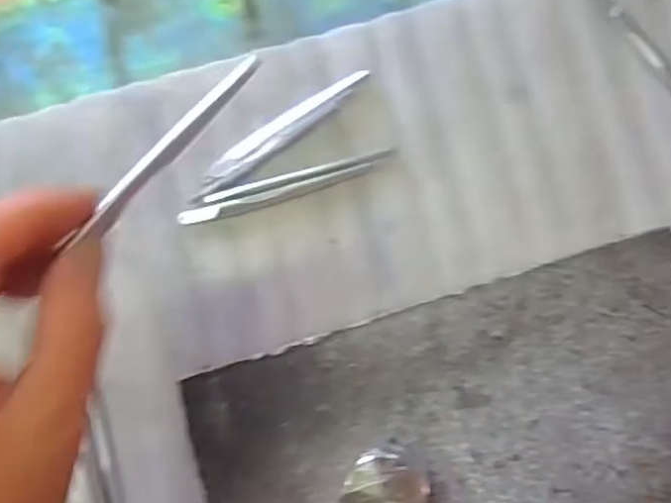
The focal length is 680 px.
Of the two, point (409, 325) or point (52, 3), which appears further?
point (52, 3)

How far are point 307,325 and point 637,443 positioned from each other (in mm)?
165

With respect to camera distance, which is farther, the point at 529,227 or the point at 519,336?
the point at 529,227

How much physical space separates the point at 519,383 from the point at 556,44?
0.185 meters

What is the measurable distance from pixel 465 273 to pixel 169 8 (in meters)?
0.221

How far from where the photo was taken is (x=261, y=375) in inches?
11.82

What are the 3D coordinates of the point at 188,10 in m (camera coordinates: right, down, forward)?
(-0.082, -0.135, 0.389)

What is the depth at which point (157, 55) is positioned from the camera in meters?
0.386

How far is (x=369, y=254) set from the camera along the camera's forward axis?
357mm

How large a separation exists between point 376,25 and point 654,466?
0.257m

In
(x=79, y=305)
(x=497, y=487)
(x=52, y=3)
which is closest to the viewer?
(x=79, y=305)

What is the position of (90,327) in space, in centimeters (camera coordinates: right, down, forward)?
(-7.5, 2.3, 21.4)

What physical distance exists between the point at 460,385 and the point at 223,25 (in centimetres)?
23.7

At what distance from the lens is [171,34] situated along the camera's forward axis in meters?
0.387

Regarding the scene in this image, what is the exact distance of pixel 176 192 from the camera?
369 mm

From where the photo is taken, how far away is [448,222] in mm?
354

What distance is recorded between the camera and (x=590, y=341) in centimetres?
28.9

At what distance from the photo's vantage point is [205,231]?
367 mm

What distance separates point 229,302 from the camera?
14.28 inches

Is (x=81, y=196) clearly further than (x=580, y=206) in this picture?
No

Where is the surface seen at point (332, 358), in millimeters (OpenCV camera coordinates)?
(-1, 47, 298)

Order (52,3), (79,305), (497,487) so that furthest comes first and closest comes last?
1. (52,3)
2. (497,487)
3. (79,305)

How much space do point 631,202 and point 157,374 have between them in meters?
0.262
